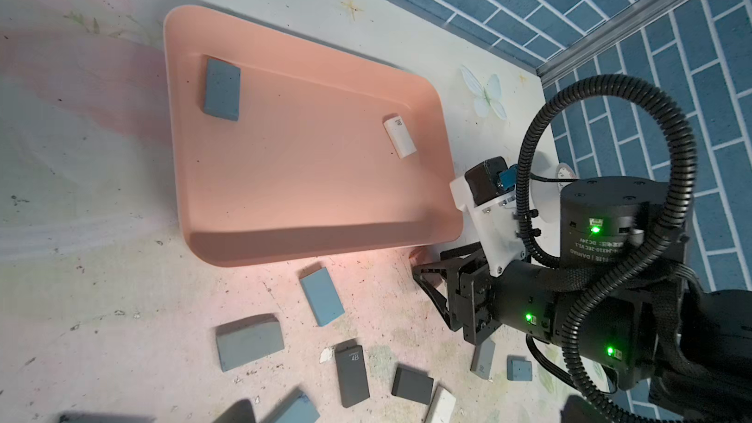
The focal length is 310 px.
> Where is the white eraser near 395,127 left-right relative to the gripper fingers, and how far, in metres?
Estimate: 0.015 m left.
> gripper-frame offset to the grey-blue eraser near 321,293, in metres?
You'd move 0.078 m left, 0.089 m down and 0.161 m forward.
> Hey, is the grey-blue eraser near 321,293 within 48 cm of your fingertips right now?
Yes.
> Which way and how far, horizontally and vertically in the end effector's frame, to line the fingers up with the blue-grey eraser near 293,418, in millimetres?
To line the gripper up with the blue-grey eraser near 293,418 in its own frame, it should move 90 mm left and 151 mm down.
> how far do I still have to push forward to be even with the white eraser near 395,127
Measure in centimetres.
Around 32.2 cm forward.
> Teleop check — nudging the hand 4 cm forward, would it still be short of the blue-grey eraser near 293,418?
Yes.
